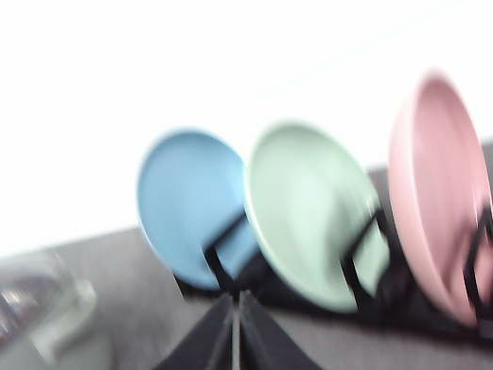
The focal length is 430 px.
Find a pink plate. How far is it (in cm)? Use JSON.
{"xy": [437, 168], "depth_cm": 39.8}
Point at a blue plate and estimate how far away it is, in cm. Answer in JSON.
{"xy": [191, 194], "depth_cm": 56.1}
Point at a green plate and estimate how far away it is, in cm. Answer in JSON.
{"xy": [311, 197], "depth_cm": 47.9}
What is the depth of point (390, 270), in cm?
44.2
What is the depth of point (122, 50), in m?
0.74
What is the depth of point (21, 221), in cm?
95.3
